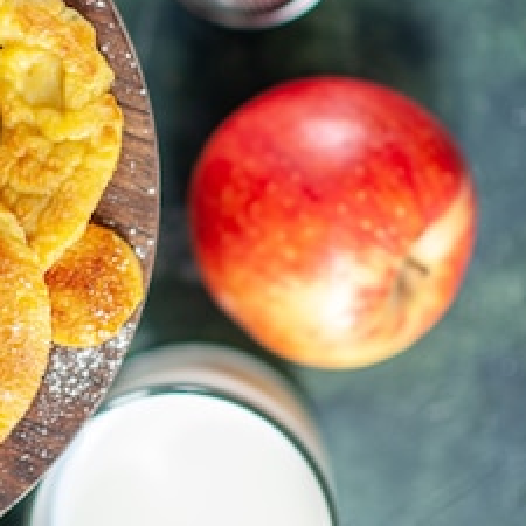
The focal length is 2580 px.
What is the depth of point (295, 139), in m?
0.63
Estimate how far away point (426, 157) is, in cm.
63.1
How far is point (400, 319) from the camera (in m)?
0.63
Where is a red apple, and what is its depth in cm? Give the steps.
Pixel: (333, 220)
Edges: (263, 92), (403, 349)
Size in the image = √((403 − 263)² + (349 − 92)²) = 293 px
Real size ≈ 7.2 cm
Distance from the camera = focal length × real size / size in the image = 2580 × 7.2 / 293 = 63.4 cm
